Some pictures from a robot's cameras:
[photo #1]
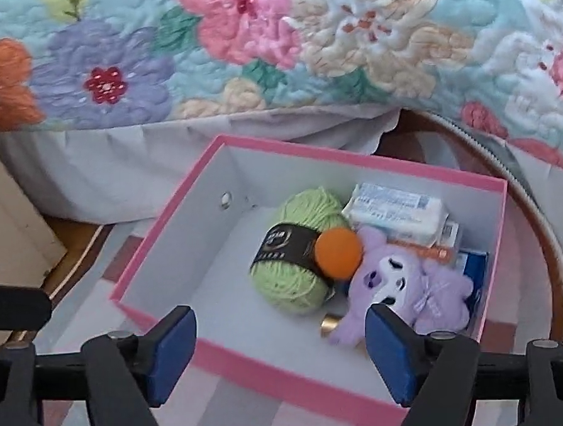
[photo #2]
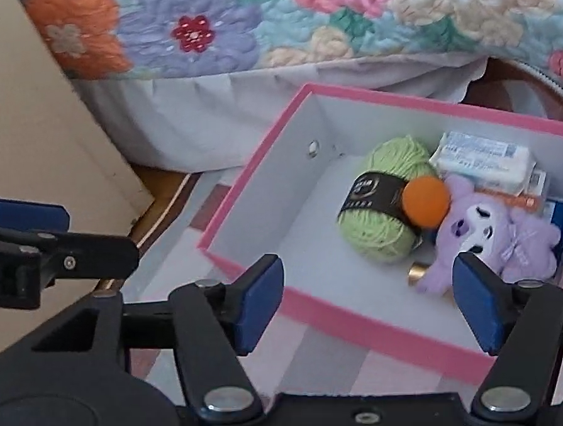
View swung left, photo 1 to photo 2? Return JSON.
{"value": "yes"}
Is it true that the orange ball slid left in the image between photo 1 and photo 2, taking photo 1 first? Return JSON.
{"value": "no"}
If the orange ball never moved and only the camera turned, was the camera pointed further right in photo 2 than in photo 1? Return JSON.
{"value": "no"}
